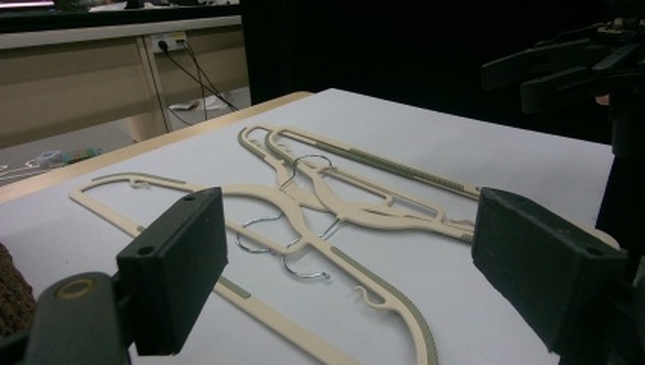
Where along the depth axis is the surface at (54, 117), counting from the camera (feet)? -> I'd say 4.3 feet.
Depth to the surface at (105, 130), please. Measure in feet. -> About 6.7 feet from the camera.
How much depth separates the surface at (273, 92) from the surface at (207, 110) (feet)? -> Roughly 2.1 feet.
